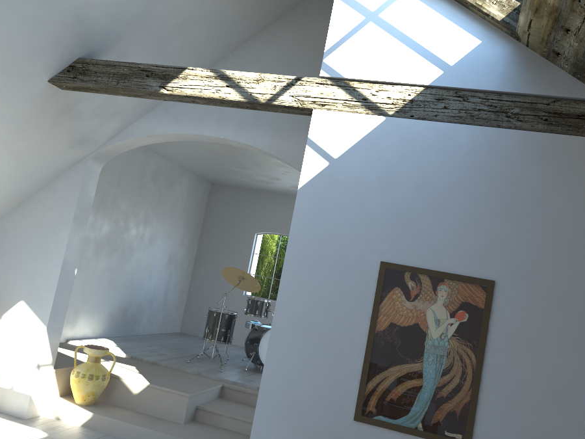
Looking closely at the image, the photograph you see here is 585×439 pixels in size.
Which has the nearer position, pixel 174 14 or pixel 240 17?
pixel 174 14

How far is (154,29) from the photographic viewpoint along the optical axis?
16.4 ft

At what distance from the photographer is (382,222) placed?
12.8 feet

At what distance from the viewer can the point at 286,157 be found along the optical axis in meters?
5.53

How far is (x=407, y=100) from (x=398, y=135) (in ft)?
0.87

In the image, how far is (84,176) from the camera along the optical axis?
6127mm

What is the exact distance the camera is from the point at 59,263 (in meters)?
6.02

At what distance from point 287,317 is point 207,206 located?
7.62 metres

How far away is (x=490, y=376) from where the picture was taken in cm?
357

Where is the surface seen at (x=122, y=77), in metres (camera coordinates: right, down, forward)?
(-1.38, -1.15, 4.67)

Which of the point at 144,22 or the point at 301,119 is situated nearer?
the point at 144,22

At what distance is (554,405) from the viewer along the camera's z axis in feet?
11.3

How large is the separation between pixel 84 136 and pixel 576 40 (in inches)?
177

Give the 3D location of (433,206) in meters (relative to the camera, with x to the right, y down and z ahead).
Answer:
(0.94, -0.09, 3.83)

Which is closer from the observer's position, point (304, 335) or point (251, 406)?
point (304, 335)

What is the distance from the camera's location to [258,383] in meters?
7.35

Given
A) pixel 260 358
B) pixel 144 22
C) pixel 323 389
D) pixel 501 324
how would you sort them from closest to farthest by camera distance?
1. pixel 501 324
2. pixel 323 389
3. pixel 144 22
4. pixel 260 358

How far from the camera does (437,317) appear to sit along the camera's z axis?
371 cm

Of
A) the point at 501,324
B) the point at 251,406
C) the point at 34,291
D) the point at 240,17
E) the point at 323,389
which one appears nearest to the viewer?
the point at 501,324

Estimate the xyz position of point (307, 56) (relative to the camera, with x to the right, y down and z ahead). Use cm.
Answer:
(15, -160, 563)

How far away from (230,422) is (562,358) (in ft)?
12.7

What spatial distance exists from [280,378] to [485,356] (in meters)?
1.35

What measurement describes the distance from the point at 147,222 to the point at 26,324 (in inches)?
140
